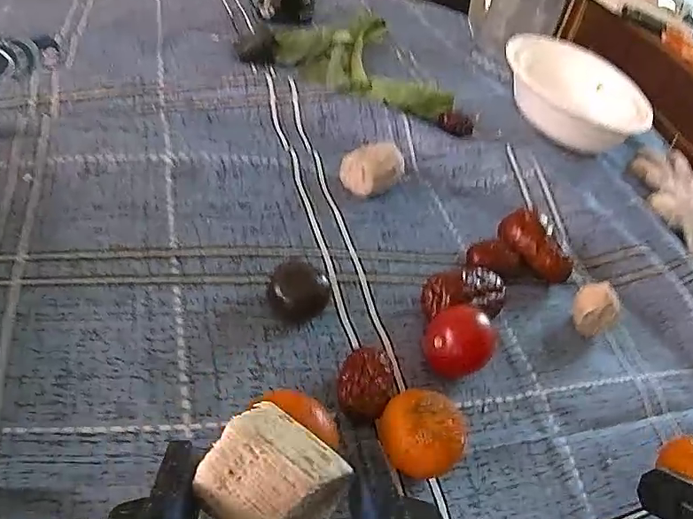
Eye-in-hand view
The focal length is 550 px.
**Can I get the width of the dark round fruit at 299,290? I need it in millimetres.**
approximately 26 mm

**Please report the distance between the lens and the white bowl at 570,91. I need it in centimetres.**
approximately 44.5 cm

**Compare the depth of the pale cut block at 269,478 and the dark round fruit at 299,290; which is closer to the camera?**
the pale cut block

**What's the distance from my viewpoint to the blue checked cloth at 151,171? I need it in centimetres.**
approximately 27.5 cm

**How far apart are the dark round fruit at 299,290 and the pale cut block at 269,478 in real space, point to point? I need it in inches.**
approximately 5.1 in

